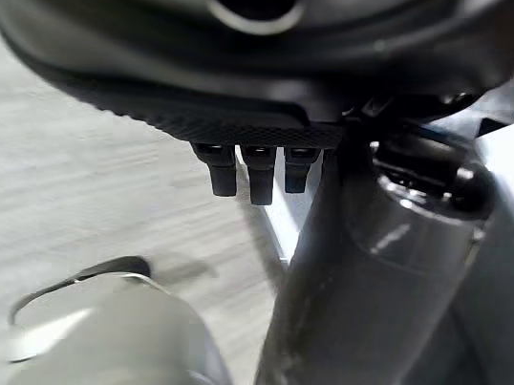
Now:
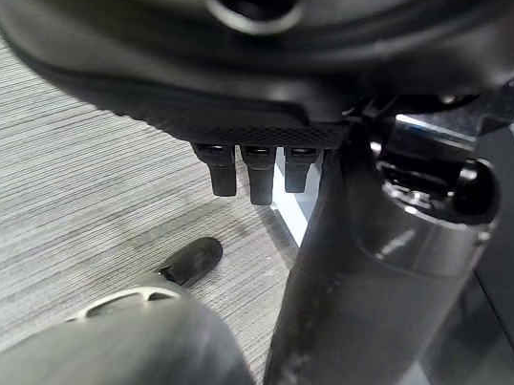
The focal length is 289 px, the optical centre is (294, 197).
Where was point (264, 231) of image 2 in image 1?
[270, 287]
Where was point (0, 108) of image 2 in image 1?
[48, 150]
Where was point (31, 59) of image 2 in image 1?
on the gripper
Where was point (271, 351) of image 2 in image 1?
on the gripper
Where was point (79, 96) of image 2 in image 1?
on the gripper
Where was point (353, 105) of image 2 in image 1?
on the gripper
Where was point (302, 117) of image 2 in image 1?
on the gripper
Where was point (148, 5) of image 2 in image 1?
on the gripper
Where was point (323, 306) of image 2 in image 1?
on the gripper
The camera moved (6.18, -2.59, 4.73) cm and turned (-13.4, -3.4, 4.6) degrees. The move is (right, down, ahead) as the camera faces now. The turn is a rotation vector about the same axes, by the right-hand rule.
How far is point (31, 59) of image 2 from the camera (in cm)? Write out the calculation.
Match in image 1: it moves with the camera, so can't triangulate
Depth ≈ 5.4 cm
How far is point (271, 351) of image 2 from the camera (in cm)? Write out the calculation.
Match in image 1: it moves with the camera, so can't triangulate
Depth ≈ 11.5 cm
